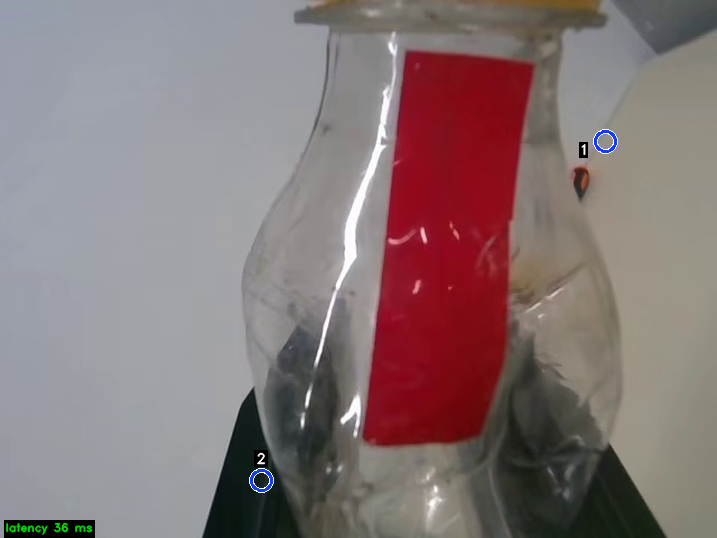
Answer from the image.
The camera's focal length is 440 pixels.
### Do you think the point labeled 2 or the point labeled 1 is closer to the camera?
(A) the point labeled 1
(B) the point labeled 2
B

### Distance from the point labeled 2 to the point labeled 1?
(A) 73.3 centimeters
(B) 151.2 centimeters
A

